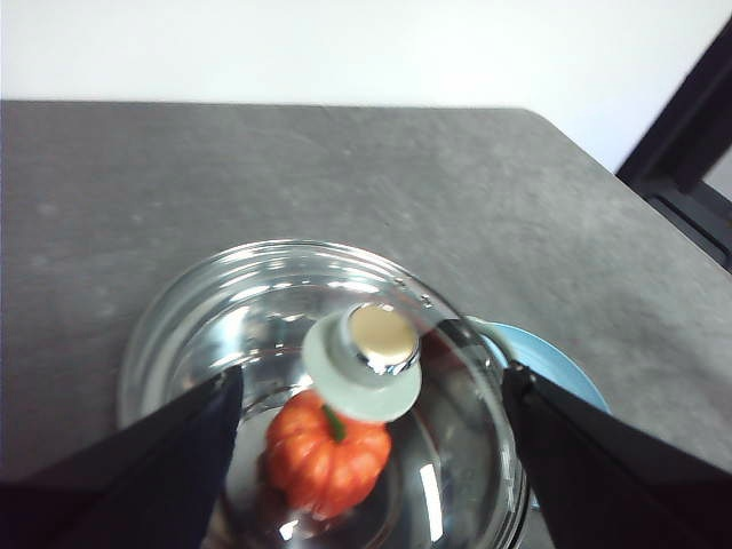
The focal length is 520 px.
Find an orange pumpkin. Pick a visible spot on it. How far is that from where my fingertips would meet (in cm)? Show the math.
Where the fingertips would meet: at (374, 379), depth ≈ 13.3 cm
Orange pumpkin: at (326, 458), depth ≈ 31.9 cm
Ahead = object depth - fingertip depth = 31.9 - 13.3 = 18.6 cm
Right of the fingertips ≈ -2.9 cm
Down from the fingertips ≈ 8.5 cm
Distance = sqrt(ahead^2 + right^2 + down^2) = sqrt(18.6^2 + (-2.9)^2 + 8.5^2) = 20.7 cm
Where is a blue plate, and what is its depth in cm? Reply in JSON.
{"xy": [530, 349], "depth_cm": 58.1}
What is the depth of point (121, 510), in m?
0.080
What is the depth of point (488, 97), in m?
1.081
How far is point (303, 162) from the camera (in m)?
0.723
